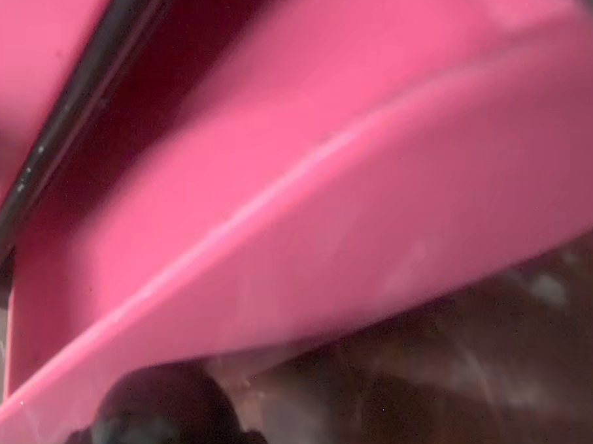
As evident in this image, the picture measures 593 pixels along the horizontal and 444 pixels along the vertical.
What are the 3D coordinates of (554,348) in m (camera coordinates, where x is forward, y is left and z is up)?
(0.085, -0.038, -0.018)

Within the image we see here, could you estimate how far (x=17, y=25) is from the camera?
2.43 inches

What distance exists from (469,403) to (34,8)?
3.83 inches

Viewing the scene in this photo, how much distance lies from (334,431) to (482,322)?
0.127ft

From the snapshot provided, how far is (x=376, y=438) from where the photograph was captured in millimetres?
101

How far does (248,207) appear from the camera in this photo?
0.057 meters

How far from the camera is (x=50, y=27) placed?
0.209 feet

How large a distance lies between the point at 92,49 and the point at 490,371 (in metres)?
0.086

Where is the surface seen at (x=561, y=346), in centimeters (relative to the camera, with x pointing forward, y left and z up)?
(8.5, -3.8, -1.8)

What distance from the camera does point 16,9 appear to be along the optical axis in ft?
0.195

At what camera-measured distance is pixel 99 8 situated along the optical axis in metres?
0.065

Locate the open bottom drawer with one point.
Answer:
(393, 195)

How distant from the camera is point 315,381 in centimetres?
11.2

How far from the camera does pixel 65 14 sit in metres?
0.063
